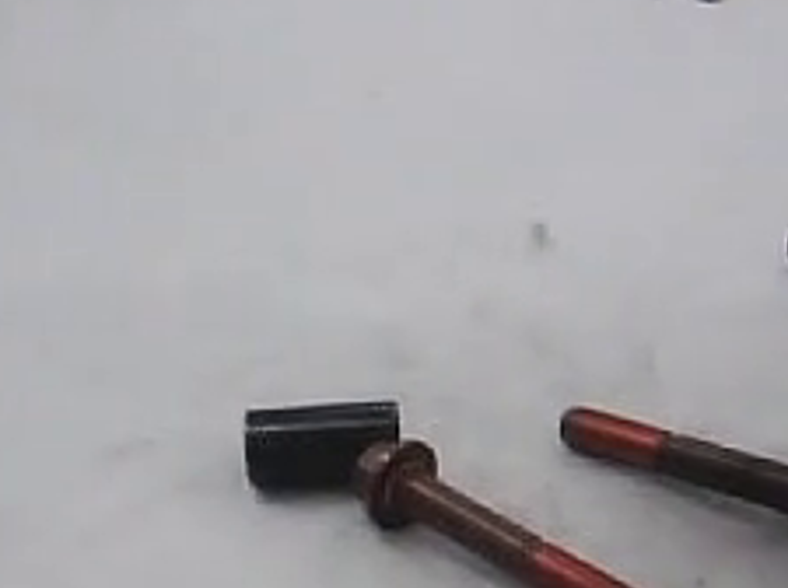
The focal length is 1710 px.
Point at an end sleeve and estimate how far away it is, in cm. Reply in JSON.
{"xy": [323, 446], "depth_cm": 37.9}
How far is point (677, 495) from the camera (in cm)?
37.2
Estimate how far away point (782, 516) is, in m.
0.362
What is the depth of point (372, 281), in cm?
46.7
